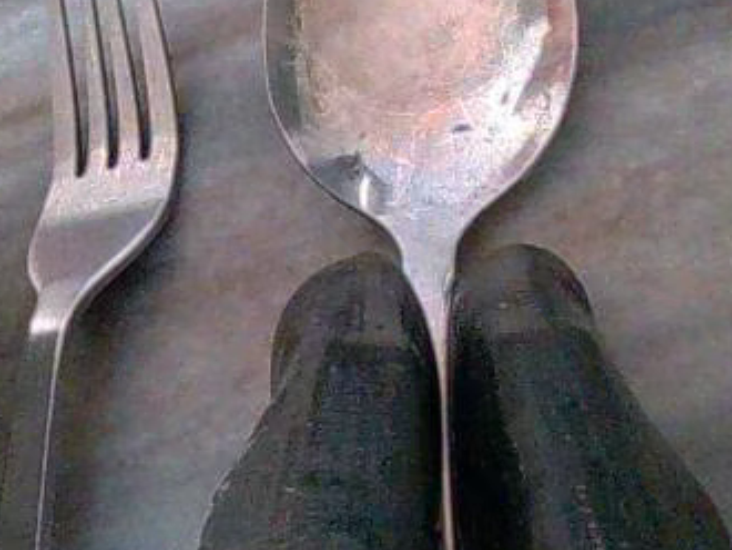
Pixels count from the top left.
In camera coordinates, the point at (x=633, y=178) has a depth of 10.1 cm.
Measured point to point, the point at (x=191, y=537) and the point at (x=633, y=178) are 6.3 cm apart.
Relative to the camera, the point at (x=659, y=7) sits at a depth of 11.0 cm.
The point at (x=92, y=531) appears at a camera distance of 10.2 cm.
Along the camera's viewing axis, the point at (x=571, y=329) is 8.8 cm out.
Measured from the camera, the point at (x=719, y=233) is 9.5 cm away.
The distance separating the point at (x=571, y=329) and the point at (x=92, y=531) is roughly 5.8 cm.
